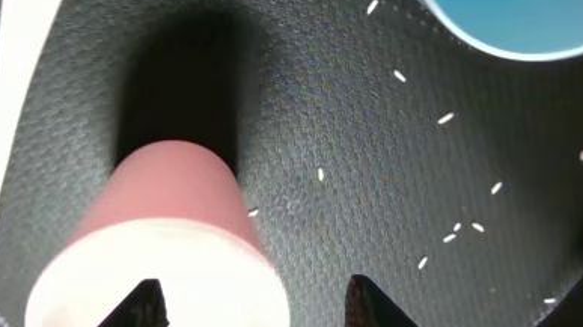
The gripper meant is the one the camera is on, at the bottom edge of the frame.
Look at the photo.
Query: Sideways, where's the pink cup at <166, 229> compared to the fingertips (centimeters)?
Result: Best guess: 2.4 centimeters to the left.
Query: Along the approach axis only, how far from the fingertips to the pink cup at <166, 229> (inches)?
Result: 1.6 inches.
